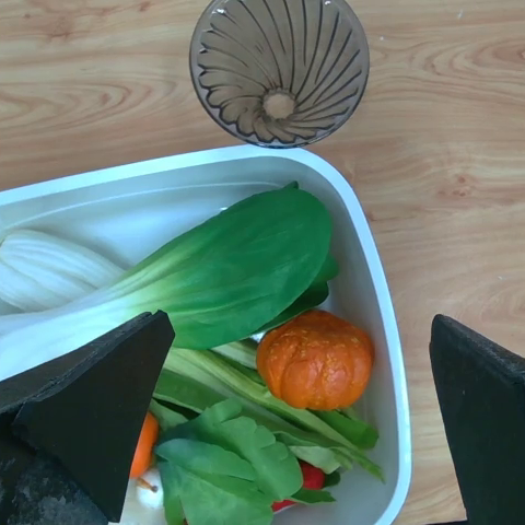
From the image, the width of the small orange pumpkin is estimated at 74 millimeters.
